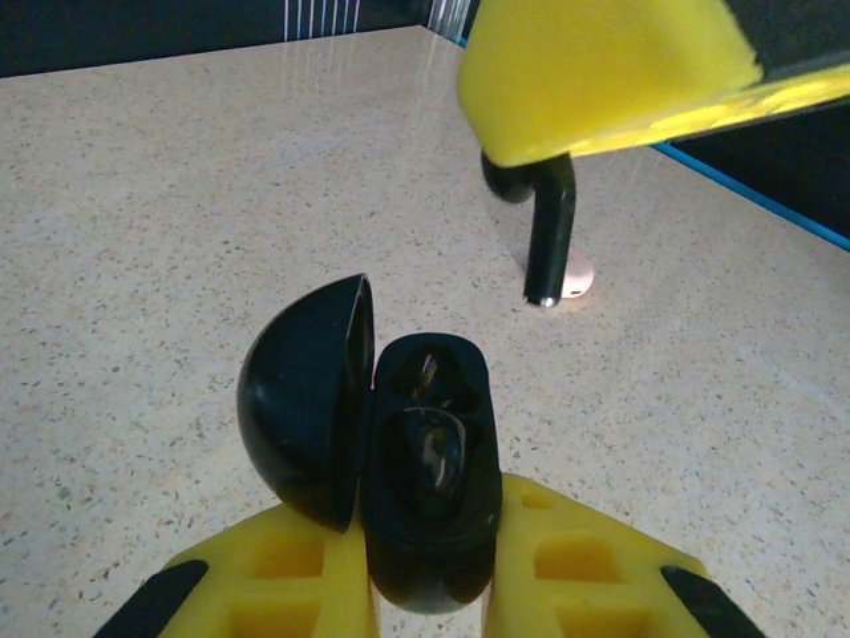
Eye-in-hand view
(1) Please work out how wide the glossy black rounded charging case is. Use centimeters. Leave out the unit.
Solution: 4.2
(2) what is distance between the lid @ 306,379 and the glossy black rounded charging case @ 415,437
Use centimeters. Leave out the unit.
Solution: 1.6
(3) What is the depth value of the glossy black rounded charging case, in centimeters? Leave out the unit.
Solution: 6.8
